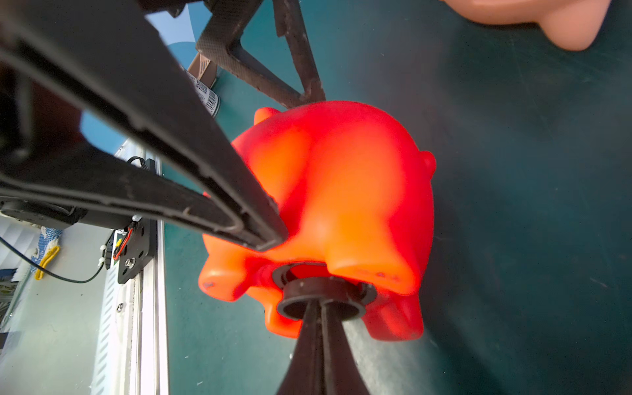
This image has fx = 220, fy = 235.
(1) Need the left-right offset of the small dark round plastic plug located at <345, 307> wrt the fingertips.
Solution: The side offset from the fingertips to the small dark round plastic plug located at <345, 307> works out to 13 millimetres right.
